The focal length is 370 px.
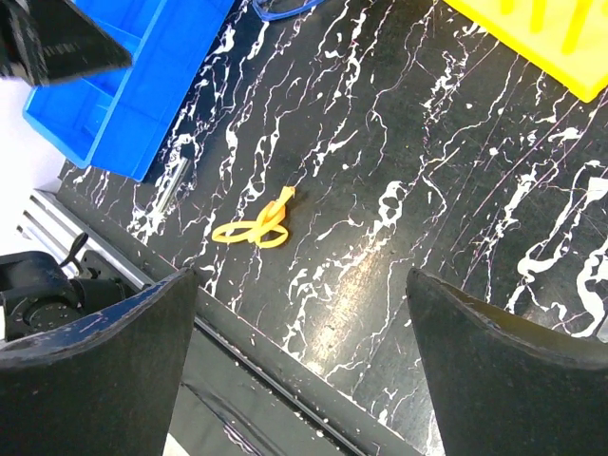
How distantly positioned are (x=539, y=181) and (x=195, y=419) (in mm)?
417

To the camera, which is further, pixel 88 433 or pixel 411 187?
pixel 411 187

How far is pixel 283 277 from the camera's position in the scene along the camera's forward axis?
393mm

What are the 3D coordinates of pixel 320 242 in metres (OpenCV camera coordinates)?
(0.013, 0.011, 0.380)

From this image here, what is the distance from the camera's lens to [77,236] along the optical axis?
0.564 m

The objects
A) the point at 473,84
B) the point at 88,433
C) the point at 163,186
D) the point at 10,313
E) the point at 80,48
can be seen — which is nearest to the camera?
the point at 88,433

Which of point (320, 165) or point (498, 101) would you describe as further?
point (320, 165)

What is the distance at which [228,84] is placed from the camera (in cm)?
47.0

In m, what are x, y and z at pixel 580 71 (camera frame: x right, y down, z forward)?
(0.212, -0.124, 0.285)

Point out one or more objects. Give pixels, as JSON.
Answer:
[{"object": "thin clear tube", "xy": [171, 183]}]

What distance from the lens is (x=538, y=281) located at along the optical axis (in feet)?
0.950

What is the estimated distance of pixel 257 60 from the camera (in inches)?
17.90

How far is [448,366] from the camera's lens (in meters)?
0.107

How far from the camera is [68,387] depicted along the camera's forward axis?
68 millimetres

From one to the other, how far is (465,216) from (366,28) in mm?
226

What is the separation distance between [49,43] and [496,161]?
356 millimetres

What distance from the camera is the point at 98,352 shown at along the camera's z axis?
77 millimetres

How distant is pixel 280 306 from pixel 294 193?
12.1cm
